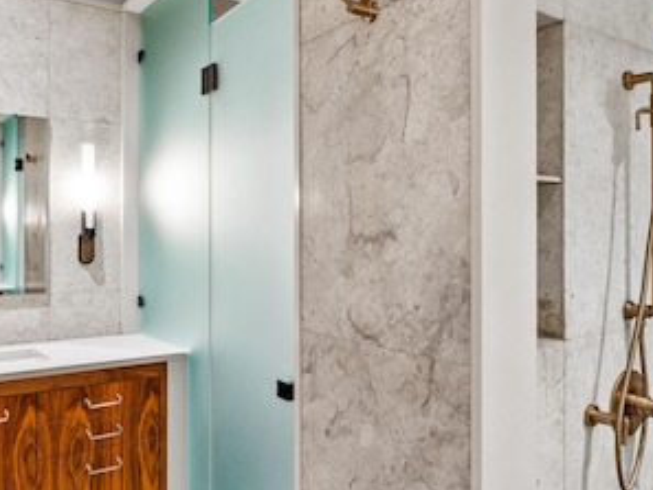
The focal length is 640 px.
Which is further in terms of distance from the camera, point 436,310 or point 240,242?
point 240,242

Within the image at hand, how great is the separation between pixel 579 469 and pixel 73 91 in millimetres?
2513

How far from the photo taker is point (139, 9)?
2.94 metres

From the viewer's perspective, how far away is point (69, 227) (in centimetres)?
288

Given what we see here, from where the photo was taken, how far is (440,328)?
1.19 m

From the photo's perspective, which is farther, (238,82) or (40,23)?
(40,23)

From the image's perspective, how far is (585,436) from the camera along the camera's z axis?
1.43 meters

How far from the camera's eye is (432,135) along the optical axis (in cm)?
121

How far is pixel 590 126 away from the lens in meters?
1.43

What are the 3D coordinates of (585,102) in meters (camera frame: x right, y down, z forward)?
(0.59, -0.33, 1.42)

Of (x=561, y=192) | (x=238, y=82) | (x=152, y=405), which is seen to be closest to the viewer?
(x=561, y=192)

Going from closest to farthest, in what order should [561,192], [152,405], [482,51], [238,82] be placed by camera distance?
[482,51], [561,192], [238,82], [152,405]

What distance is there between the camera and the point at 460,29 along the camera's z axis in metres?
1.14

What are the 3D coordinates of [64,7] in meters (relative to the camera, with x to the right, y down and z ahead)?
(-1.13, -1.04, 2.85)

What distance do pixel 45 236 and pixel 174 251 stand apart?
0.61 metres

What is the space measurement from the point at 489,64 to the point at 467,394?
23.1 inches

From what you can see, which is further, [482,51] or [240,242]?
[240,242]

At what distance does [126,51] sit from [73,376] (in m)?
1.49

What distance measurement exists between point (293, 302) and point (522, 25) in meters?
0.91

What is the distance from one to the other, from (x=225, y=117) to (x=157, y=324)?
3.55ft

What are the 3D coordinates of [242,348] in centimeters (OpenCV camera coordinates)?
(-27, 34, 216)

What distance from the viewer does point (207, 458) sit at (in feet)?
8.03

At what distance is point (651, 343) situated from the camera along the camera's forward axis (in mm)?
1655
